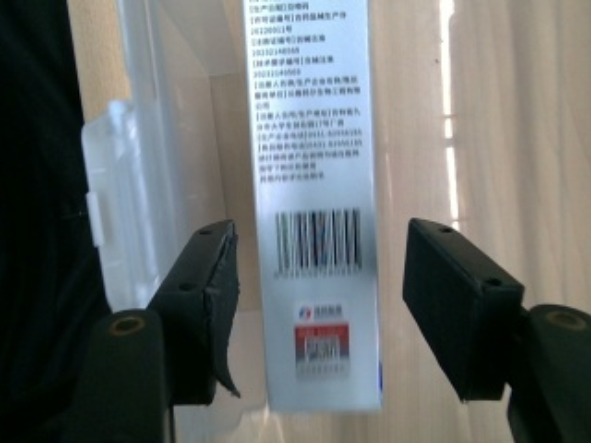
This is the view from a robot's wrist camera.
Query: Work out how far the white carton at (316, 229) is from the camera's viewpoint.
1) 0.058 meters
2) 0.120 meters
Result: 2
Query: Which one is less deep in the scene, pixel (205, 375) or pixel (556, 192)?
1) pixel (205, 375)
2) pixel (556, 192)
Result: 1
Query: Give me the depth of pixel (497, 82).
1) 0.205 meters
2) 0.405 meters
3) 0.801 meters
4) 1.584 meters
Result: 1
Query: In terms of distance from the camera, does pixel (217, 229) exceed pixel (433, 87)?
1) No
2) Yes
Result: 1
